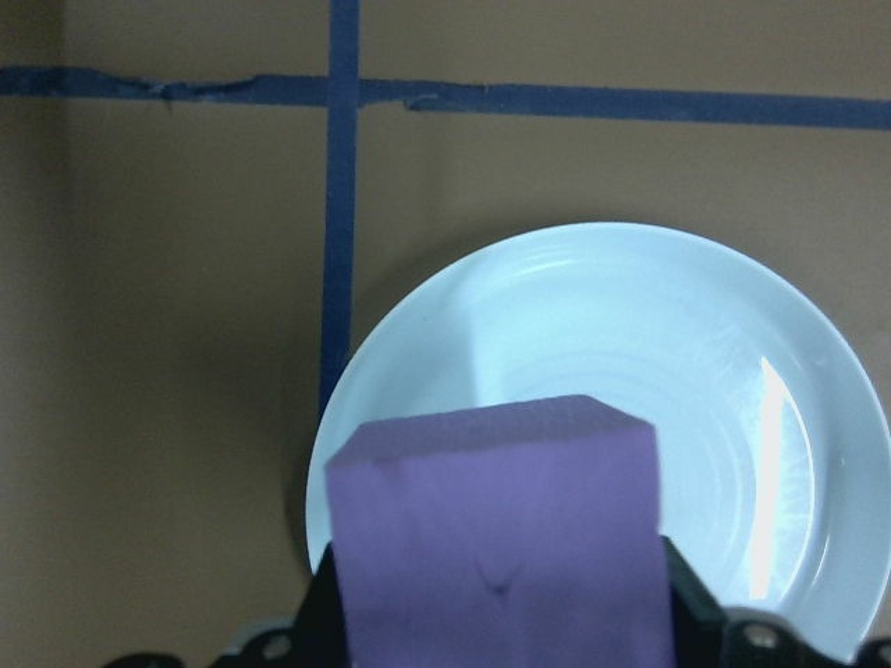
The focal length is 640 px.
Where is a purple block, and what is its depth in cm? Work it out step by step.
Location: (496, 535)
Edge pixels: (336, 558), (656, 528)
Apparent size = sqrt((656 - 336)**2 + (558 - 528)**2) = 321 px
Actual size ~ 6.2 cm
Distance = focal length * actual size / apparent size = 640 * 6.2 / 321 = 12.4 cm
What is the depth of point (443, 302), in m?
0.21
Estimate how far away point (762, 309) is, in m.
0.21
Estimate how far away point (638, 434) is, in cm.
12.3
